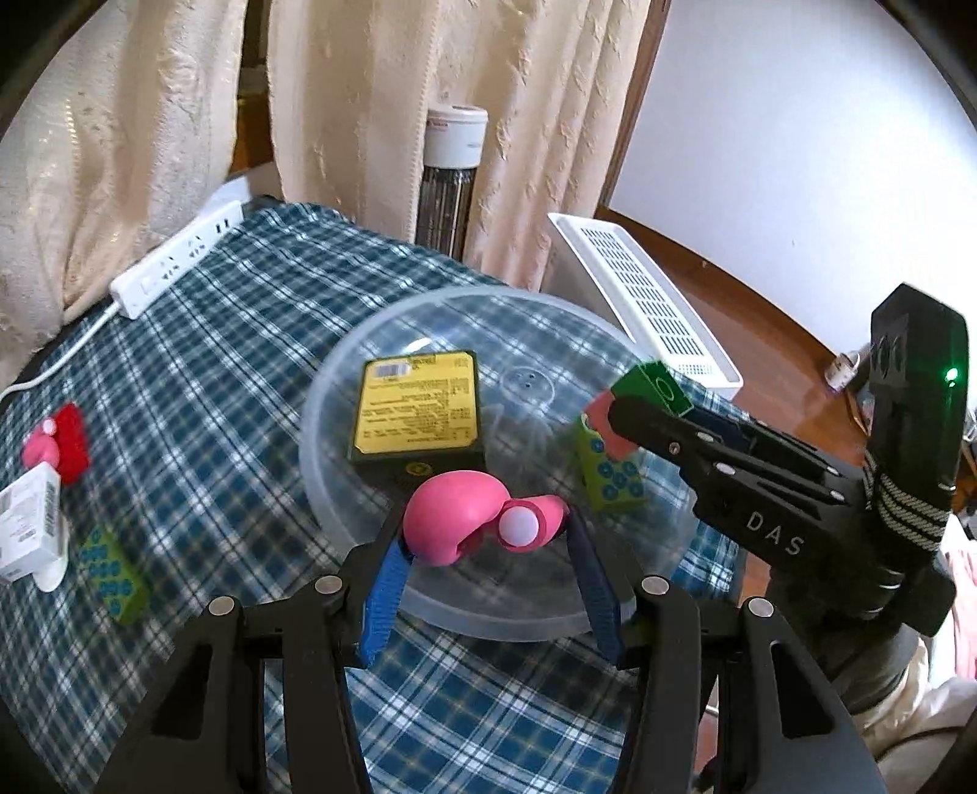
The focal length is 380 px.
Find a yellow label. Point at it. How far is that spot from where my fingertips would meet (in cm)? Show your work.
Where the fingertips would meet: at (489, 512), depth ≈ 13.1 cm
Yellow label: at (415, 400), depth ≈ 18.7 cm
Ahead = object depth - fingertip depth = 18.7 - 13.1 = 5.6 cm
Right of the fingertips ≈ -3.7 cm
Down from the fingertips ≈ -4.1 cm
Straight-line distance = √(ahead² + right² + down²) = √(5.6² + (-3.7)² + (-4.1)²) = 7.9 cm
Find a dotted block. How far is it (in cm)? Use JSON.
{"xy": [612, 484], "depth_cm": 20.0}
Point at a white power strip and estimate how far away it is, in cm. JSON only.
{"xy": [188, 246], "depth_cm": 27.5}
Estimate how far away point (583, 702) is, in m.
0.138
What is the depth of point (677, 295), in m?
0.646
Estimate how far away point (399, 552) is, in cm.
9.7
